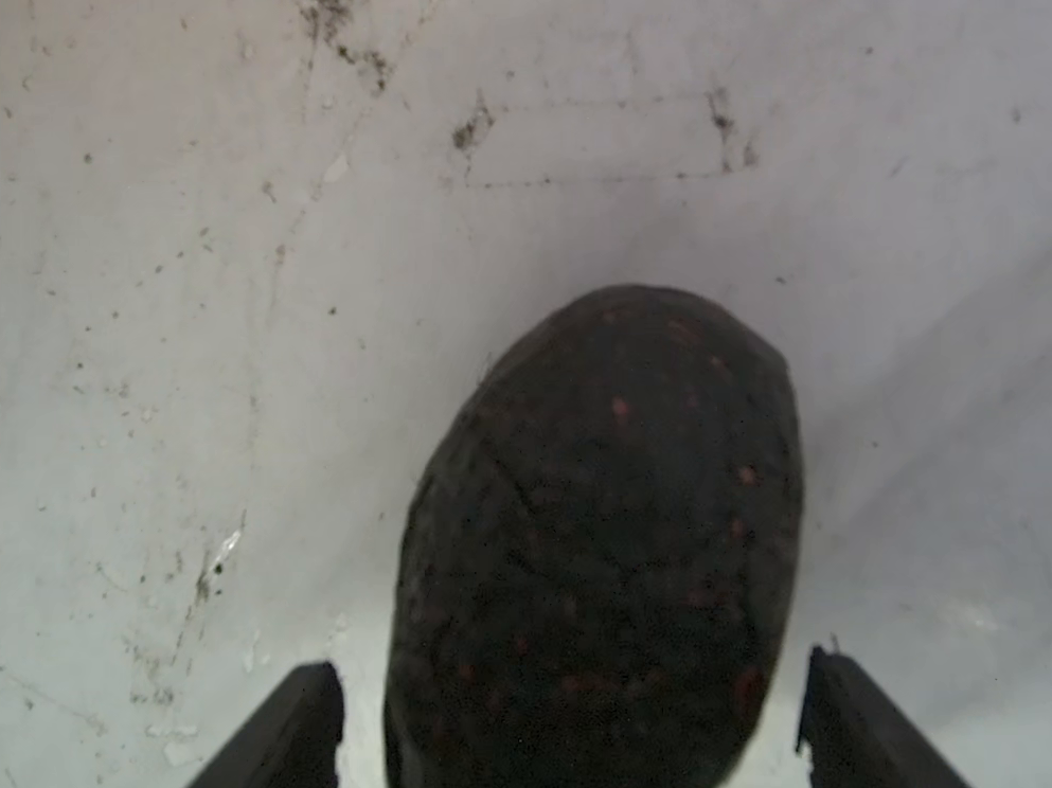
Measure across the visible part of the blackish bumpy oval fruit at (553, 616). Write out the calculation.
Physical size ≈ 4.8 cm
Endpoints: (397, 599), (780, 642)
Apparent size = sqrt((780 - 397)^2 + (642 - 599)^2) = 385 px
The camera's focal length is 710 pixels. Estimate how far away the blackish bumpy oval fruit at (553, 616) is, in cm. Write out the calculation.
Distance = focal length * physical size / apparent size = 710 * 4.8 / 385 = 8.9 cm
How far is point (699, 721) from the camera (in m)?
0.084
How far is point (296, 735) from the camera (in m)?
0.082
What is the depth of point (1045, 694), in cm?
11.4
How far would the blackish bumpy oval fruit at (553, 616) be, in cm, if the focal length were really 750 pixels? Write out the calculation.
Distance = focal length * physical size / apparent size = 750 * 4.8 / 385 = 9.4 cm
